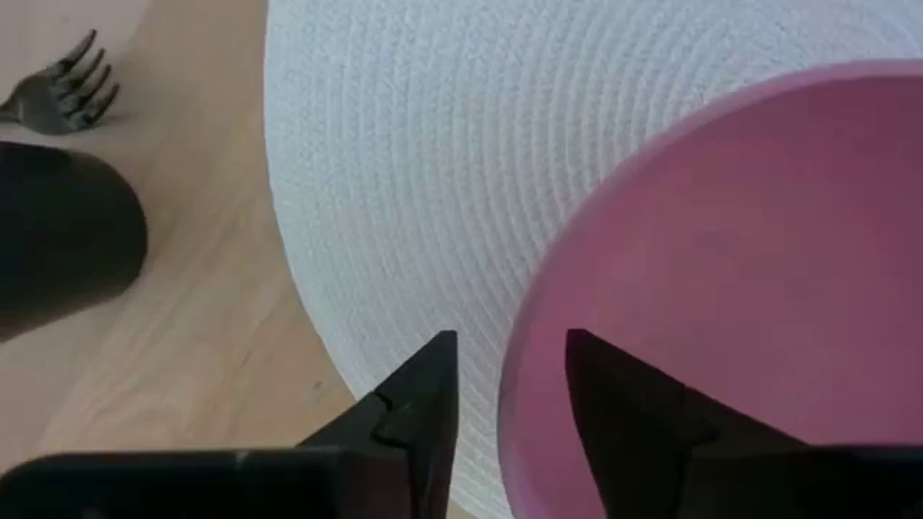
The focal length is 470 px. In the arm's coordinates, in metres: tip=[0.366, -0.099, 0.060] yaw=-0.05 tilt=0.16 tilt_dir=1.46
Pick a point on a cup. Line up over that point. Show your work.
Cup: pixel (59, 237)
Where the gripper would land: (493, 286)
Error right in the image ≈ -0.130 m
Error up in the image ≈ 0.022 m
Image right, in the arm's axes = (cos(yaw), sin(yaw)) = (cos(-0.05), sin(-0.05)) = (0.999, -0.050)
Image up, in the arm's axes = (-sin(yaw), cos(yaw)) = (0.050, 0.999)
Move = error right × image right + error up × image up = -0.130 × (0.999, -0.050) + 0.022 × (0.050, 0.999) = (-0.129, 0.028) m
Goal = tip + move = (0.366, -0.099) + (-0.129, 0.028) = (0.237, -0.071) m
Distance to move = √((-0.129)² + 0.028²) = 0.132 m
Lined up to begin with (within 0.02 m)? 0.132 ≥ 0.02, so no
